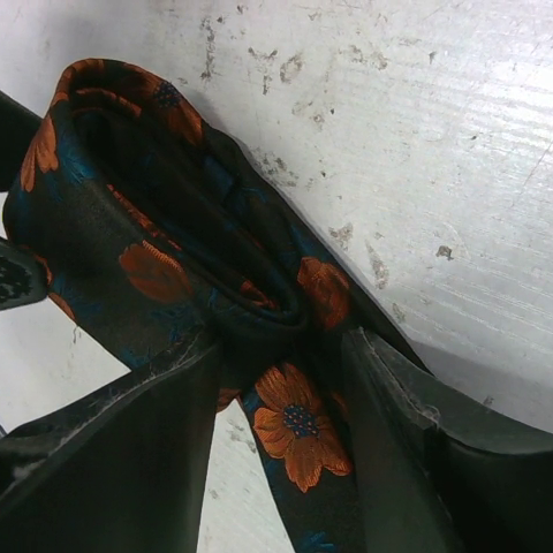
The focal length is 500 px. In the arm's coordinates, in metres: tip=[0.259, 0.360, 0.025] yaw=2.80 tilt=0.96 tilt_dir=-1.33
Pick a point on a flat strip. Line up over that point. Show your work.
Flat strip: at (303, 427)
Where the gripper would land: (282, 337)
Offset right in the picture: about 0.005 m
Offset up in the picture: about -0.028 m
Picture right, in the arm's axes = (cos(yaw), sin(yaw)) = (cos(2.80), sin(2.80)) = (-0.942, 0.335)
Picture up, in the arm's axes = (-sin(yaw), cos(yaw)) = (-0.335, -0.942)
Move = offset right * picture right + offset up * picture up = 0.005 * (-0.942, 0.335) + (-0.028) * (-0.335, -0.942) = (0.005, 0.028) m
New position = tip + move = (0.259, 0.360) + (0.005, 0.028) = (0.264, 0.388) m
Length of the move = sqrt(0.005^2 + 0.028^2) = 0.028 m
Lined up already (within 0.02 m)? 0.028 >= 0.02, so no
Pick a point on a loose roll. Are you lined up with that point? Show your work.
Loose roll: at (153, 219)
Where the gripper would land: (282, 337)
Offset right in the picture: about -0.030 m
Offset up in the picture: about 0.035 m
Picture right, in the arm's axes = (cos(yaw), sin(yaw)) = (cos(2.80), sin(2.80)) = (-0.942, 0.335)
Picture up, in the arm's axes = (-sin(yaw), cos(yaw)) = (-0.335, -0.942)
Move = offset right * picture right + offset up * picture up = -0.030 * (-0.942, 0.335) + 0.035 * (-0.335, -0.942) = (0.017, -0.043) m
New position = tip + move = (0.259, 0.360) + (0.017, -0.043) = (0.276, 0.317) m
Length of the move = sqrt(0.017^2 + (-0.043)^2) = 0.046 m
Lined up (within 0.02 m)? 0.046 >= 0.02, so no
